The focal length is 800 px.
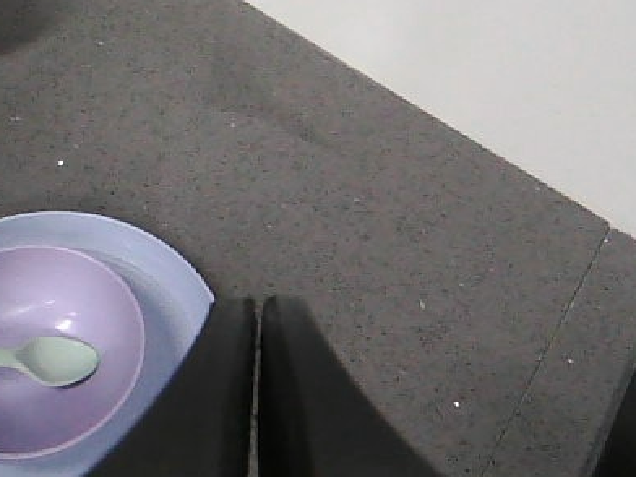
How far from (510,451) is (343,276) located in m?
0.16

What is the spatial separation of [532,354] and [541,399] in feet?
0.11

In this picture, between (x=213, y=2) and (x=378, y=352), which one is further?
(x=213, y=2)

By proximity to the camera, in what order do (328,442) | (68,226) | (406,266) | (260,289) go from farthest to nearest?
(406,266), (260,289), (68,226), (328,442)

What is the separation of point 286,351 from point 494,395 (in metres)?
0.49

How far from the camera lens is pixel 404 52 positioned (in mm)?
700

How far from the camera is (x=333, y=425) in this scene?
83mm

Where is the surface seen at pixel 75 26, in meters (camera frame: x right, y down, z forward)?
(-0.216, -0.188, 0.686)

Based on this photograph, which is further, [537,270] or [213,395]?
[537,270]

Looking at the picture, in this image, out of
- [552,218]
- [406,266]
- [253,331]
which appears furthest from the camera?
[552,218]

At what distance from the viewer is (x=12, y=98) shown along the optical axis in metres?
0.62

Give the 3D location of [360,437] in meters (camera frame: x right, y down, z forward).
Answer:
(0.004, 0.020, 0.081)

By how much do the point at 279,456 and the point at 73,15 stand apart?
0.68m

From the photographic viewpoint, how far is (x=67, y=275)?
0.49 m

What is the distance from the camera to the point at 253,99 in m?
0.68

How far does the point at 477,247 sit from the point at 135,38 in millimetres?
348

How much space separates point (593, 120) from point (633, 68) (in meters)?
0.06

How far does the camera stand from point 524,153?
0.70 metres

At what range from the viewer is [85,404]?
48.9 cm

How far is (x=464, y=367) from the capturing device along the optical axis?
1.890 ft

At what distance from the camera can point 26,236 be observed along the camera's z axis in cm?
52.6

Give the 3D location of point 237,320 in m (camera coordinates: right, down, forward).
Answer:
(-0.011, 0.011, 0.107)

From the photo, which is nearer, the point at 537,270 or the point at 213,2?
the point at 537,270
